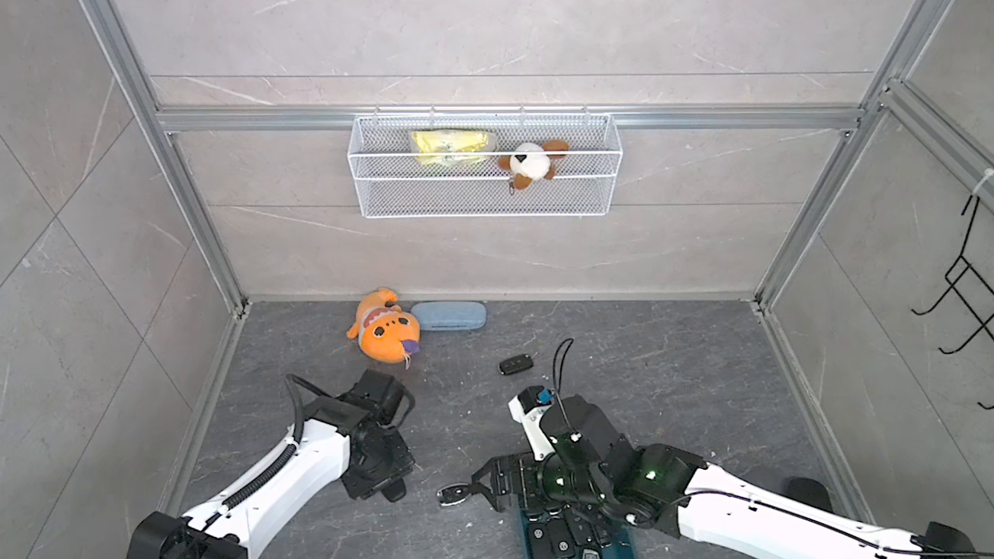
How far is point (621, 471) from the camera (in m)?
0.593
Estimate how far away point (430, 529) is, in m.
0.902
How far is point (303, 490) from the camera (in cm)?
54.6
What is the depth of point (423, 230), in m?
1.138
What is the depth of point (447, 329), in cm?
116.8
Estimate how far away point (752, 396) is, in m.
1.075
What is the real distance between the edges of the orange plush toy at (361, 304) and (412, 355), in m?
0.152
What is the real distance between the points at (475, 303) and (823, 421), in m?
0.733
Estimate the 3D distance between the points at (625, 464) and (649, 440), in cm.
44.4
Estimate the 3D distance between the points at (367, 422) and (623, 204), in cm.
71.0
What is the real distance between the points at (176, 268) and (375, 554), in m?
0.646
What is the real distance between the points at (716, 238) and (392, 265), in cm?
68.7
